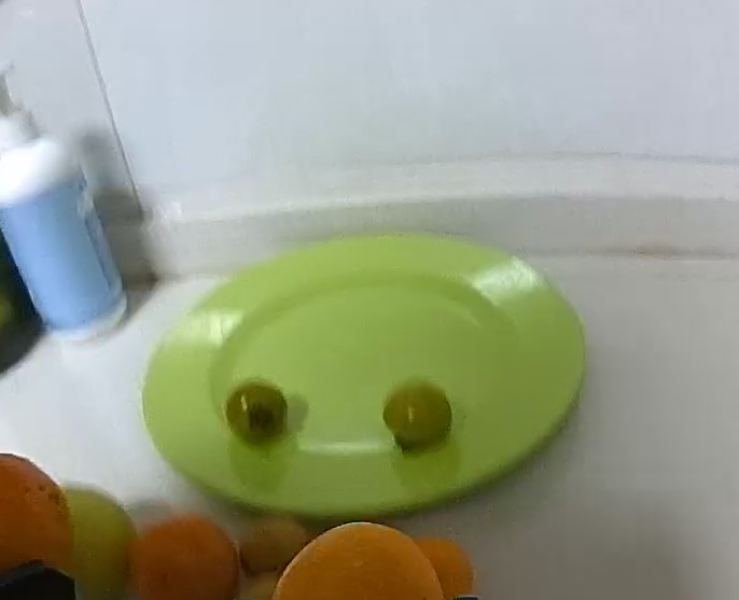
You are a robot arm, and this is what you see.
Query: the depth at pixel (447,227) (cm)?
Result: 42.2 cm
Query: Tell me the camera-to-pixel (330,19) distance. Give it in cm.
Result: 37.2 cm
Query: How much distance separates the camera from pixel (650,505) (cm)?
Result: 24.5 cm
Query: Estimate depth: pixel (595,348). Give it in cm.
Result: 33.7 cm
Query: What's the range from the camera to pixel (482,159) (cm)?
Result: 41.3 cm
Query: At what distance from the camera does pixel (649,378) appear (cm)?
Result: 31.1 cm
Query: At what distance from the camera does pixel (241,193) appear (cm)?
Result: 43.9 cm
